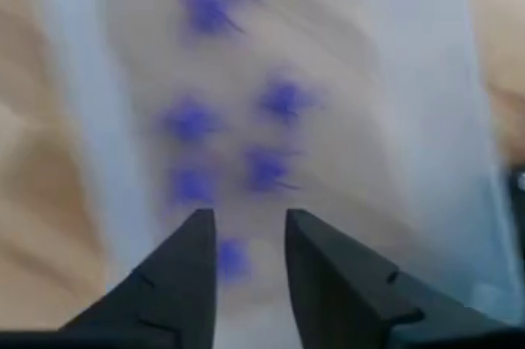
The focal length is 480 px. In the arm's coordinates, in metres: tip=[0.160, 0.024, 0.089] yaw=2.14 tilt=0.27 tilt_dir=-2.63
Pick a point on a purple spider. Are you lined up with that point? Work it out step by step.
Purple spider: pixel (190, 121)
Where the gripper would land: (233, 165)
Error right in the image ≈ -0.020 m
Error up in the image ≈ 0.020 m
Image right, in the arm's axes = (cos(yaw), sin(yaw)) = (cos(2.14), sin(2.14)) = (-0.539, 0.842)
Image up, in the arm's axes = (-sin(yaw), cos(yaw)) = (-0.842, -0.539)
Move = error right × image right + error up × image up = -0.020 × (-0.539, 0.842) + 0.020 × (-0.842, -0.539) = (-0.006, -0.028) m
New position = tip + move = (0.160, 0.024) + (-0.006, -0.028) = (0.154, -0.004) m
Distance to move = √((-0.006)² + (-0.028)²) = 0.029 m
Lined up (within 0.02 m)? 0.029 ≥ 0.02, so no
